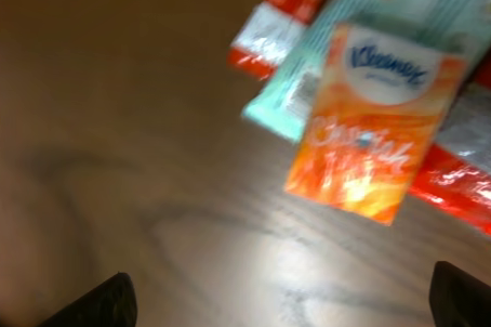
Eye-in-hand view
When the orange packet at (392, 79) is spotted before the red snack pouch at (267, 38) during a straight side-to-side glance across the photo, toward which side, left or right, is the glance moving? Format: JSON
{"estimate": "left"}

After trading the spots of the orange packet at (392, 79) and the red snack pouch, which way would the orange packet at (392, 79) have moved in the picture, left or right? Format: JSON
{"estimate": "left"}

